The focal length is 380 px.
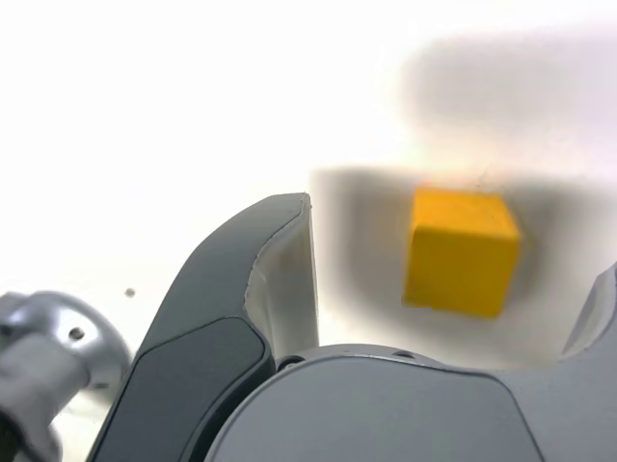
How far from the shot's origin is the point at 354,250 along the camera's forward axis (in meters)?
0.208

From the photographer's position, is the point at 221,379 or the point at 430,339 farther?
the point at 430,339

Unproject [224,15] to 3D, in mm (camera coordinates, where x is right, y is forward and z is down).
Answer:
(-36, 167, -96)

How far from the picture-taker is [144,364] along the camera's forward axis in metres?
0.068

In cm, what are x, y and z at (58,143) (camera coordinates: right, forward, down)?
(-15.1, 22.7, -5.4)

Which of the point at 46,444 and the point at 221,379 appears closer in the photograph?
the point at 221,379

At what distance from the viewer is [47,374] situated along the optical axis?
0.272 meters

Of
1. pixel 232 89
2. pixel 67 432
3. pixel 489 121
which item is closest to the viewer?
pixel 489 121

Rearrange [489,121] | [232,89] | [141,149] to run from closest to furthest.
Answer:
[489,121] < [232,89] < [141,149]

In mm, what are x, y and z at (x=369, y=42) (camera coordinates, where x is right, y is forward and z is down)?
(27, 156, -79)

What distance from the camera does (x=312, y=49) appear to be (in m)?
0.164

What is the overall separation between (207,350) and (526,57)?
0.156 m

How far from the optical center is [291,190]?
0.657 feet

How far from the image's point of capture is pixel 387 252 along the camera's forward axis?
20.3 centimetres

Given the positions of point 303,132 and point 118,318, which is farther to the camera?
point 118,318

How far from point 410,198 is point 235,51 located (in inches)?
4.24

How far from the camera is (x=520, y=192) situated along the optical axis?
169 mm

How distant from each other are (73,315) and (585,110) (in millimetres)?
344

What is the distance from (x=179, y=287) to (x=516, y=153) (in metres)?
0.150

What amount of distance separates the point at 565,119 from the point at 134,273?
10.43 inches

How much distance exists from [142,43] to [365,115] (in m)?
0.115

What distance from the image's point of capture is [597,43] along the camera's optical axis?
13.7 cm

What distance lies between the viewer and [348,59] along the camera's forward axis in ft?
0.530
